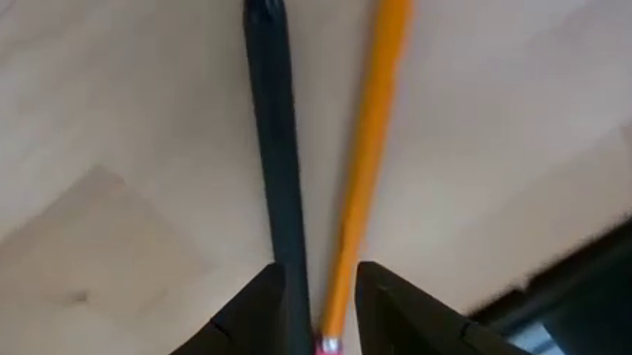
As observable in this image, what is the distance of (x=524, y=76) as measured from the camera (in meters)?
0.142

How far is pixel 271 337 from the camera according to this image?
0.070 m

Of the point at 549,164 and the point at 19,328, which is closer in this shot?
the point at 19,328

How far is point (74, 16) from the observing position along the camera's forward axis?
10.1 cm

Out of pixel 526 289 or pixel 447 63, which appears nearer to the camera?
pixel 447 63

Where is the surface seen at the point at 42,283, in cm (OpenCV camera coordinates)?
(-8.5, 3.3, 13.5)

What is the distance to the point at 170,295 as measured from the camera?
15.1cm

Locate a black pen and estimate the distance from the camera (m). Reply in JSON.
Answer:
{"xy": [277, 158], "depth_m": 0.130}

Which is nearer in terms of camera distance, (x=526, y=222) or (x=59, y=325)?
(x=59, y=325)

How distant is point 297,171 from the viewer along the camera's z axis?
0.136 meters

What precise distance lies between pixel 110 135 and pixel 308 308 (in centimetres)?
9.2

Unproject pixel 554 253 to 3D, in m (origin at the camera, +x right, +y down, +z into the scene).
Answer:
(0.095, 0.031, 0.193)

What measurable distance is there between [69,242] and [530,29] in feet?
0.469

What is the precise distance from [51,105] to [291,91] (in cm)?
6.0

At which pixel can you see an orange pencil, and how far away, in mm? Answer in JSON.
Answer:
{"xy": [370, 130], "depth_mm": 133}

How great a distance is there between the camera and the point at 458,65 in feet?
0.440

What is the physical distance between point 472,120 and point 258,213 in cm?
7.1

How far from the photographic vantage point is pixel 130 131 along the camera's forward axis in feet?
0.388

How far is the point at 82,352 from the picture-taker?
0.508 ft
